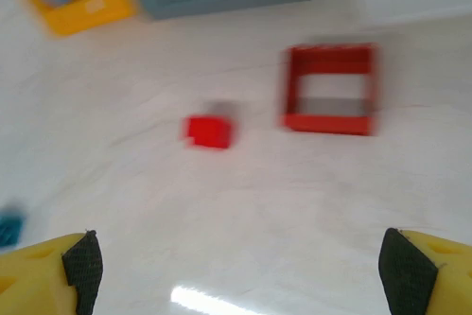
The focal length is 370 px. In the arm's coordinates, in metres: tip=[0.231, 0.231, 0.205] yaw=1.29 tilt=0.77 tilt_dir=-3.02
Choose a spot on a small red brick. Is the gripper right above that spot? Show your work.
Small red brick: at (209, 131)
Going straight down, the gripper lands at: (334, 216)
Gap right in the image ~ -0.085 m
Gap up in the image ~ 0.064 m
Image right, in the arm's axes = (cos(yaw), sin(yaw)) = (cos(1.29), sin(1.29)) = (0.277, 0.961)
Image up, in the arm's axes = (-sin(yaw), cos(yaw)) = (-0.961, 0.277)
Move = gap right * image right + gap up * image up = -0.085 * (0.277, 0.961) + 0.064 * (-0.961, 0.277) = (-0.085, -0.064) m
Target = tip + move = (0.231, 0.231) + (-0.085, -0.064) = (0.146, 0.167) m
Length of the move = sqrt((-0.085)**2 + (-0.064)**2) = 0.106 m
Lined up (within 0.02 m)? 0.106 >= 0.02, so no
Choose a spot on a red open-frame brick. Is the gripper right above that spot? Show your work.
Red open-frame brick: at (329, 88)
Going straight down, the gripper lands at: (334, 216)
Gap right in the image ~ 0.004 m
Gap up in the image ~ 0.096 m
Image right, in the arm's axes = (cos(yaw), sin(yaw)) = (cos(1.29), sin(1.29)) = (0.277, 0.961)
Image up, in the arm's axes = (-sin(yaw), cos(yaw)) = (-0.961, 0.277)
Move = gap right * image right + gap up * image up = 0.004 * (0.277, 0.961) + 0.096 * (-0.961, 0.277) = (-0.091, 0.030) m
Target = tip + move = (0.231, 0.231) + (-0.091, 0.030) = (0.140, 0.261) m
Length of the move = sqrt((-0.091)**2 + 0.030**2) = 0.096 m
Lined up (within 0.02 m)? 0.096 >= 0.02, so no
